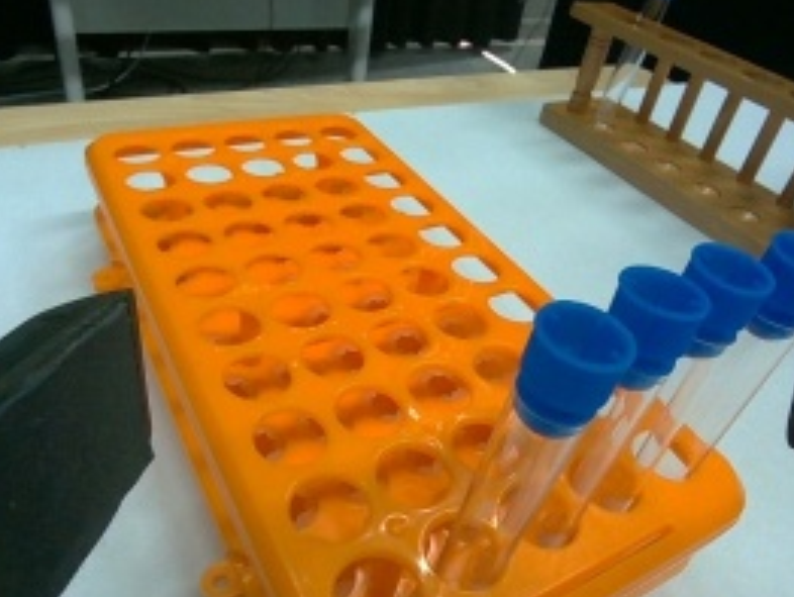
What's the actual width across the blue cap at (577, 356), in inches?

~0.6 in.

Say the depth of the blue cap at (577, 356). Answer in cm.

~10.7 cm.

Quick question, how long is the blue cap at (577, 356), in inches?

~0.9 in.

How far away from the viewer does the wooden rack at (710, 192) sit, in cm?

~40.1 cm.

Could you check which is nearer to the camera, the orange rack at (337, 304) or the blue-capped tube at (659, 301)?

The blue-capped tube.

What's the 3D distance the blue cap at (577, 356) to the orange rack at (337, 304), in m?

~0.111 m.

